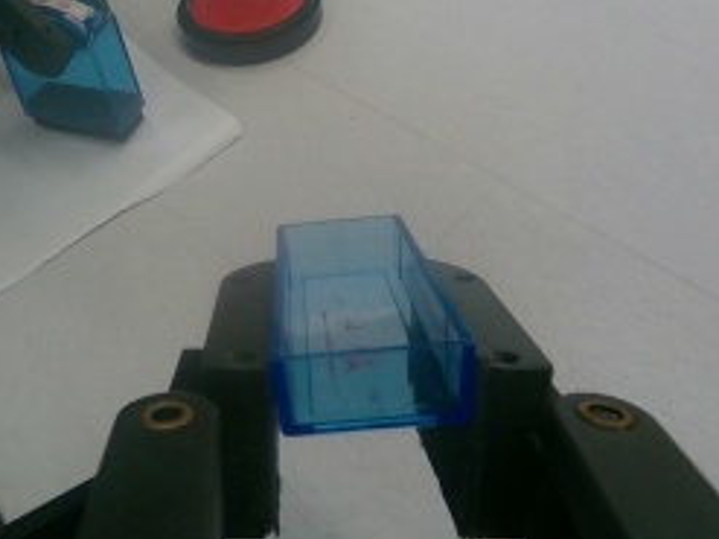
### Can you tell how far the point at 644,202 is from the camera? I need it in cm. Format: JSON
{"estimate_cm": 23.3}

### Of the point at 312,421 and the point at 324,45, which lies nearer to the camera? Format: JSON
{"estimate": "point at 312,421"}

### What's the camera's distance to the point at 705,173? I need it in cm. Format: JSON
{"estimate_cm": 23.9}

### Work out how far the point at 711,109 is from the point at 312,421. I need it in cm. Format: JSON
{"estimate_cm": 24.0}

### camera to the point at 429,97 distance pls
I need it in cm. Format: JSON
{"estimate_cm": 26.8}

### Report the depth value at the point at 126,187. I need it in cm. Format: JSON
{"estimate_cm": 24.6}

### camera to the point at 711,109 distance pls
I need it in cm. Format: JSON
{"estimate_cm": 25.7}

